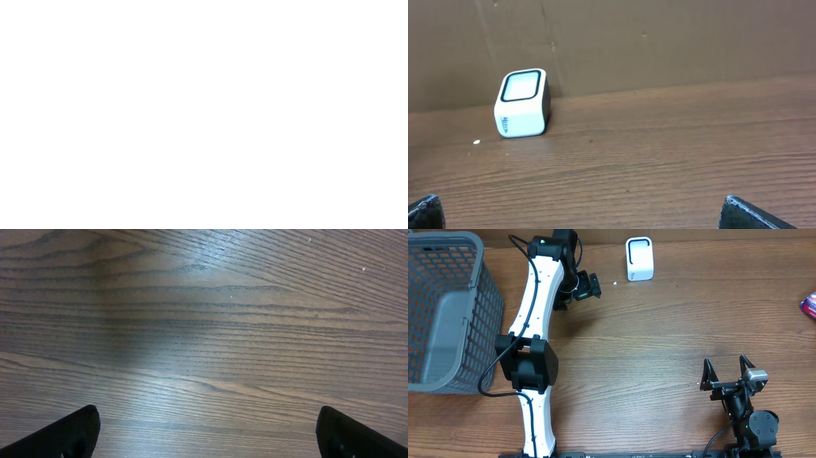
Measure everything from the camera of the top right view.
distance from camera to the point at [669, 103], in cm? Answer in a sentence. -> From the viewpoint of this photo, the point at [669, 103] is 55.5 centimetres away.
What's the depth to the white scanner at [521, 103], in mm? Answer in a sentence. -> In this image, the depth of the white scanner at [521, 103] is roughly 492 millimetres.
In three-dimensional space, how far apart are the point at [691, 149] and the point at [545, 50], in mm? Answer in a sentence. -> From the point at [691, 149] to the point at [545, 50] it is 368 millimetres.
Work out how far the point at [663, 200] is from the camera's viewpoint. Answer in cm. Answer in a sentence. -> Along the camera's viewing axis, the point at [663, 200] is 34.2 centimetres out.
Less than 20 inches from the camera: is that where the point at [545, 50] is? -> no
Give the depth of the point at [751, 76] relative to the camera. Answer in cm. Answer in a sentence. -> In this image, the depth of the point at [751, 76] is roughly 60.9 centimetres.
